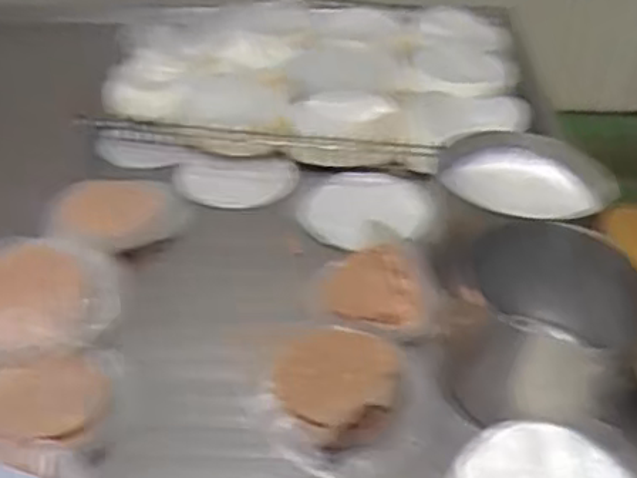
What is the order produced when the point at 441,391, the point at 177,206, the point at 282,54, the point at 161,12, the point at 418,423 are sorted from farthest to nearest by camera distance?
the point at 161,12 → the point at 282,54 → the point at 177,206 → the point at 441,391 → the point at 418,423

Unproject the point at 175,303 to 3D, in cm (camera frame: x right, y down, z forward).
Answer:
(-12.3, 5.6, 68.8)

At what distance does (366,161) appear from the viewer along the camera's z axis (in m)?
0.853

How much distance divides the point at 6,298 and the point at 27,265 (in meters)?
0.031

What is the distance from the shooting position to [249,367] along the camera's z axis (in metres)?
0.632

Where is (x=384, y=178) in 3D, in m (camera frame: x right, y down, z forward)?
(0.071, -0.065, 0.858)

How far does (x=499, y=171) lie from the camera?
749 mm

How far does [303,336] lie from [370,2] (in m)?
0.693

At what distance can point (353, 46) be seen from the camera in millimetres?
1062

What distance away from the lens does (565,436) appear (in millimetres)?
554

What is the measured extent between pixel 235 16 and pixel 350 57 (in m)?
0.230

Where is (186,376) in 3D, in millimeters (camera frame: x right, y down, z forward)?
(-105, 109, 636)

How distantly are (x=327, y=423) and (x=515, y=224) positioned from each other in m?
0.221

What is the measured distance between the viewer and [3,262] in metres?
0.653

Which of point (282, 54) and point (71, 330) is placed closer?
point (71, 330)

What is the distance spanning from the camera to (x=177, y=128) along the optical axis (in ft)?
2.781

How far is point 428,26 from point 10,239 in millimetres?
671

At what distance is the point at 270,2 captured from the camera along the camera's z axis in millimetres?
1102

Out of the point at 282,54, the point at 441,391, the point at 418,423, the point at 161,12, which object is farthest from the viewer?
the point at 161,12

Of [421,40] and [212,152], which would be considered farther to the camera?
[421,40]

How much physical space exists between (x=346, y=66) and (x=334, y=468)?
561 mm

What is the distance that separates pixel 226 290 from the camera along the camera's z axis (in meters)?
0.705

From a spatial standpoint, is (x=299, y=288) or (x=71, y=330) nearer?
(x=71, y=330)
